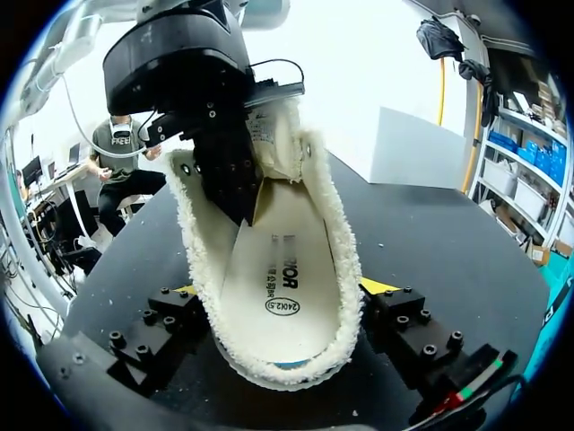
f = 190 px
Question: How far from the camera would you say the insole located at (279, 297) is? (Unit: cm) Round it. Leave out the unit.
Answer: 9

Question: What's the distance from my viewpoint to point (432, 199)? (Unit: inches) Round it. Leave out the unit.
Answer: 11

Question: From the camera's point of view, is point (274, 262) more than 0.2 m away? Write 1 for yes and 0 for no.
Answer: 0

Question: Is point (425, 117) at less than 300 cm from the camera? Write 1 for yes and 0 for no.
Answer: 1

